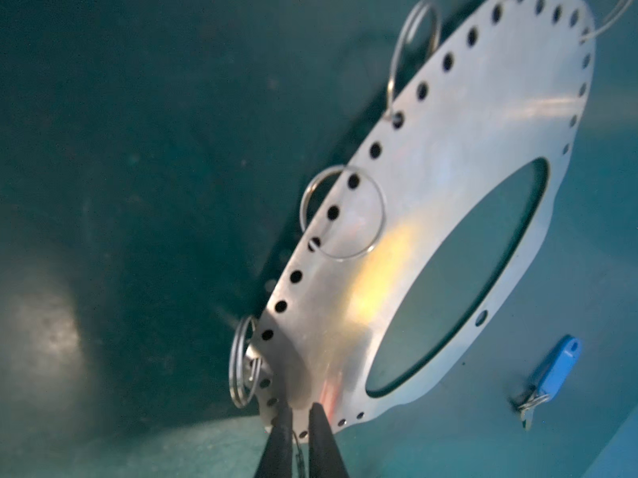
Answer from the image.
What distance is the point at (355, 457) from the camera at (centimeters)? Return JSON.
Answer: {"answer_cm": 12.6}
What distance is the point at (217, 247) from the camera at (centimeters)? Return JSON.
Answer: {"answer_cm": 6.8}
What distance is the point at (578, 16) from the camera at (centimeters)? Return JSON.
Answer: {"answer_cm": 10.0}
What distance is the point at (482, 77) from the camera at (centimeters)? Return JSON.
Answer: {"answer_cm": 8.8}
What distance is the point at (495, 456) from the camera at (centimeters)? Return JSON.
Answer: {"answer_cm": 21.8}
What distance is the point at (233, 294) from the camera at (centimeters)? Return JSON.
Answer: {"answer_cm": 7.3}
